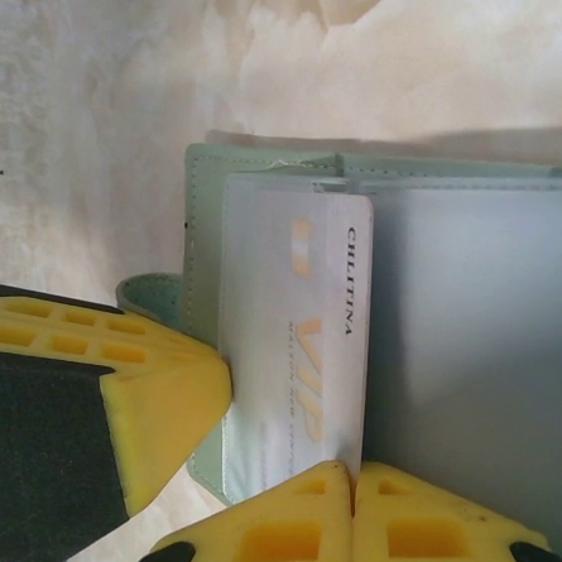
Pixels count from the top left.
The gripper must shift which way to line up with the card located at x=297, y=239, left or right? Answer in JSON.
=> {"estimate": "left"}
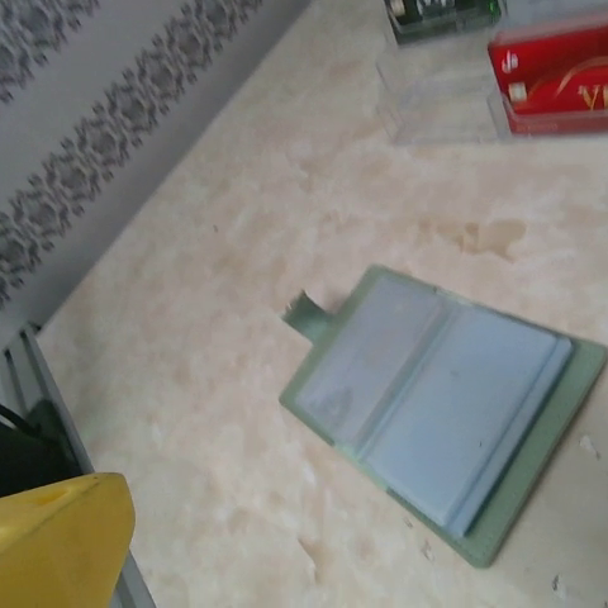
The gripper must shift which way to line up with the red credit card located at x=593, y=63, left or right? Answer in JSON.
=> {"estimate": "right"}
